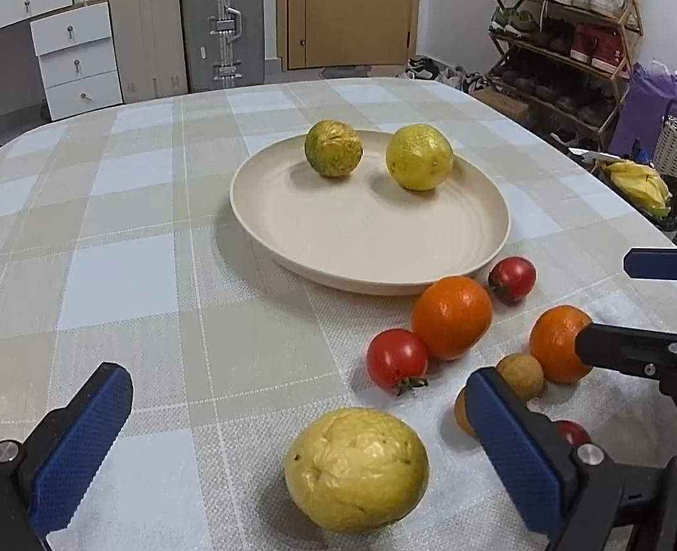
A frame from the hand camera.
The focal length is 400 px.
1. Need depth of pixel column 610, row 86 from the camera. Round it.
150 cm
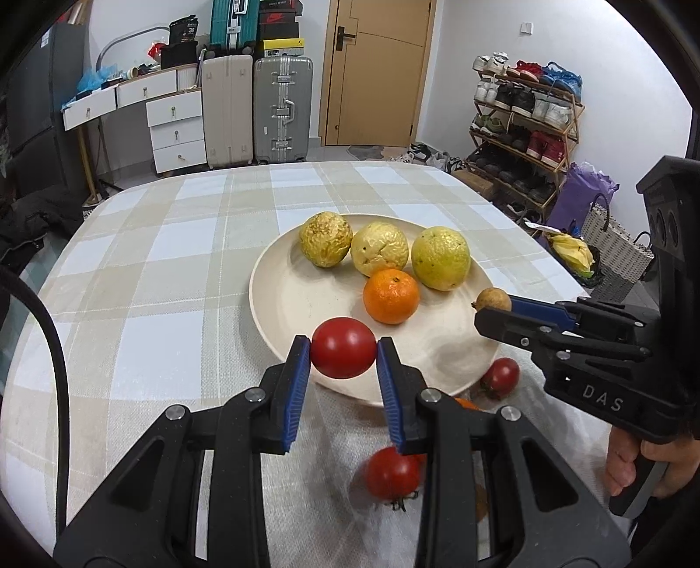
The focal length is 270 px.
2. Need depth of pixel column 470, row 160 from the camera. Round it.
201 cm
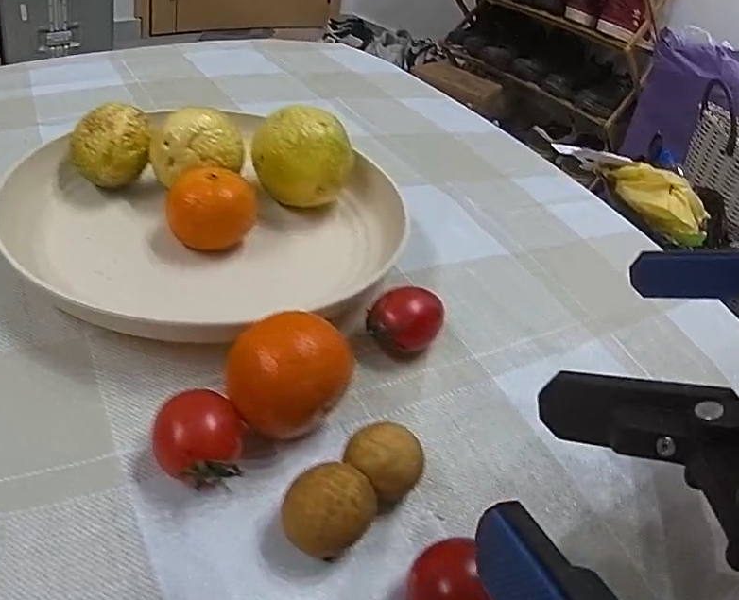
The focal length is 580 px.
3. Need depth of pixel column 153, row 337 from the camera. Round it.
25 cm
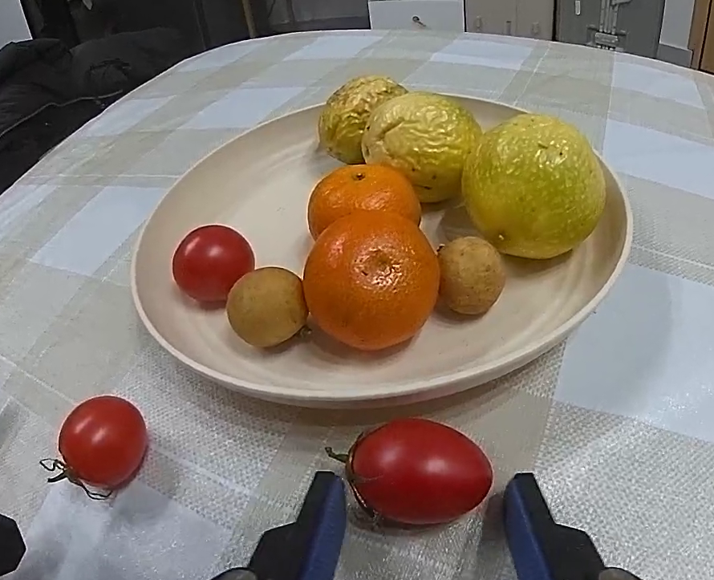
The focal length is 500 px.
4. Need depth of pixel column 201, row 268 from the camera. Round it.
20 cm
